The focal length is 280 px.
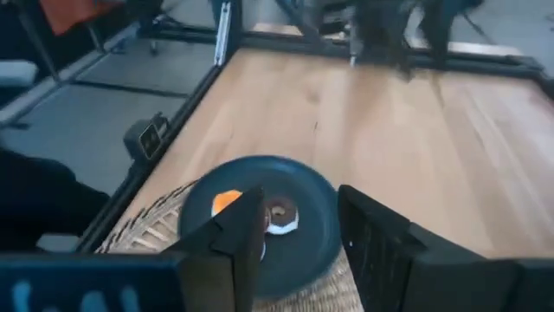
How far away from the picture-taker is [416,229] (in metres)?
0.070

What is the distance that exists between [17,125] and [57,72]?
23.02 inches

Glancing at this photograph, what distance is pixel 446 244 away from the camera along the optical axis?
63mm

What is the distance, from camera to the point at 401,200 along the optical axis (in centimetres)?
39.8

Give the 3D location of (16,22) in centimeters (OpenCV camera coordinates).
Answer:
(-170.6, -87.2, 182.0)

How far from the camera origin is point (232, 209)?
83mm

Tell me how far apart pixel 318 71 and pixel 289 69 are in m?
0.071

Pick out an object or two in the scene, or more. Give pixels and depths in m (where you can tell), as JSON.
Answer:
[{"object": "orange donut", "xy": [227, 201]}, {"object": "black plate", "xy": [308, 226], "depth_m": 0.344}]

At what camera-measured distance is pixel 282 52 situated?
748mm

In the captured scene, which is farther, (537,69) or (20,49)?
(20,49)

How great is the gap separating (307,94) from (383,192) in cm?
27.9

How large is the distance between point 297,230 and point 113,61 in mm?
2795

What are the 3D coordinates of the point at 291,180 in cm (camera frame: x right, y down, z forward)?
(2.0, 3.4, 39.1)

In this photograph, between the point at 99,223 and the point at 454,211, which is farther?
the point at 454,211

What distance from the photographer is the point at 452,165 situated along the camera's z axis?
45.0cm

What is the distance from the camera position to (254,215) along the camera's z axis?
0.080 meters

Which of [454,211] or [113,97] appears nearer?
[454,211]

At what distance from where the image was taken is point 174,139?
19.12 inches
